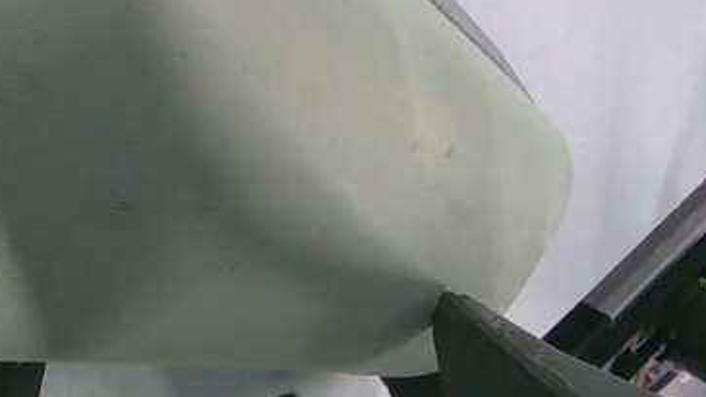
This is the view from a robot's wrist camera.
The arm's lateral step to align the jaws with the oblong beige fabric case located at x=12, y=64 is 1 inch to the left.
